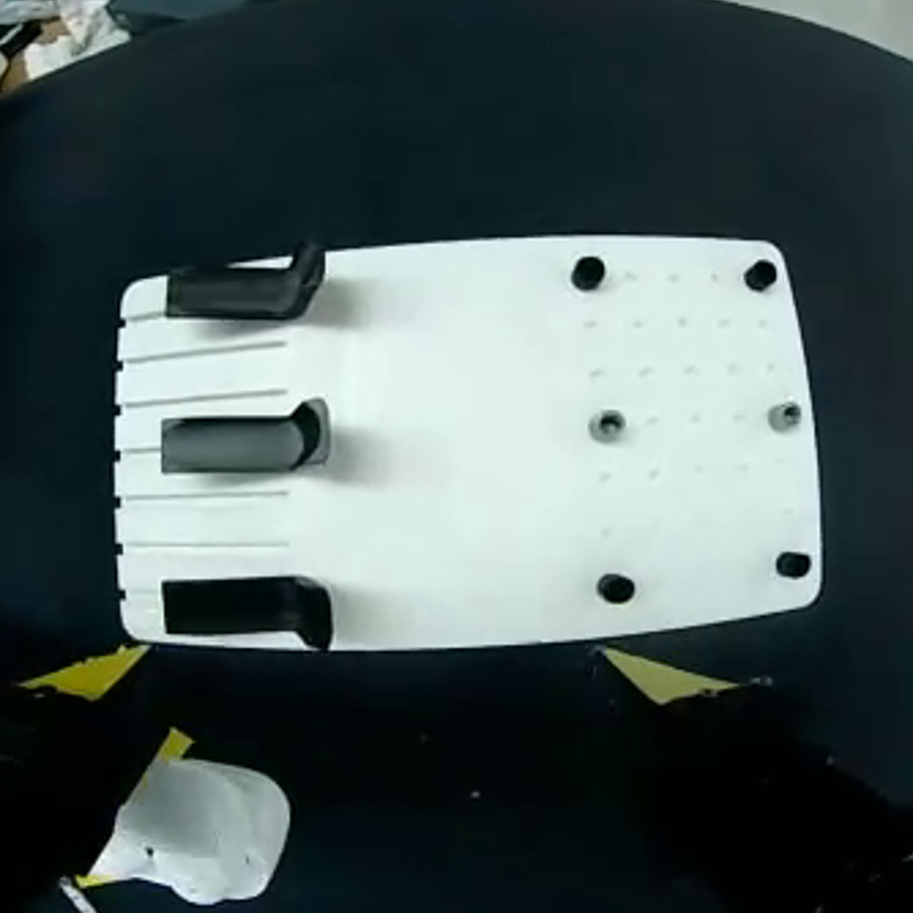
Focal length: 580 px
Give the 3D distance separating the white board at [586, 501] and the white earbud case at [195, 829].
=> about 16.9 centimeters
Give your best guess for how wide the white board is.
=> about 15.8 centimeters
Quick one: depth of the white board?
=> about 20.4 centimeters
